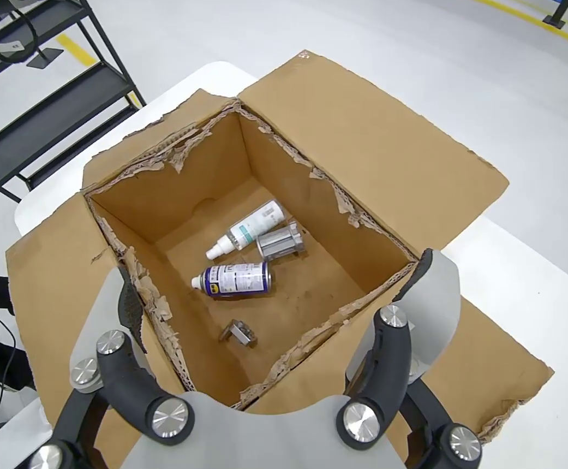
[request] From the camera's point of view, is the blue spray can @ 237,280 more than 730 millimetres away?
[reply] No
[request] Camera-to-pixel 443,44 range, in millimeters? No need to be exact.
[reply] 1759 millimetres
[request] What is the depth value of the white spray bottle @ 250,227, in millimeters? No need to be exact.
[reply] 403 millimetres
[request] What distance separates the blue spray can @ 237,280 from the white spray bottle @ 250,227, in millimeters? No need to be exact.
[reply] 84 millimetres
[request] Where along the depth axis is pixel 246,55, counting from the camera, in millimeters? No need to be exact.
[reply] 1876 millimetres
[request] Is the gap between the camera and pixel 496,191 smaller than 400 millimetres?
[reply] Yes
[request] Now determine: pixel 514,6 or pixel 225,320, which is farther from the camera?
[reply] Pixel 514,6
